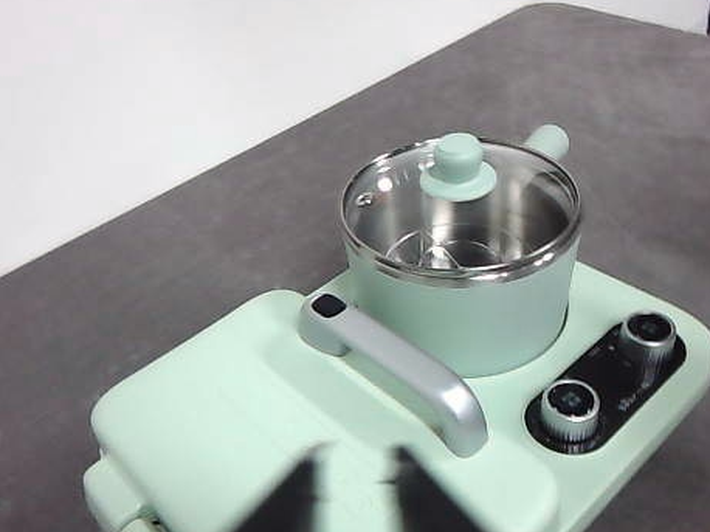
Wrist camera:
How much left-right adjustment before the fingers are lined up with the lid in cm?
right 6.5
Would the lid remain out ahead of the end effector after it moves 20 cm forward? True or false?
true
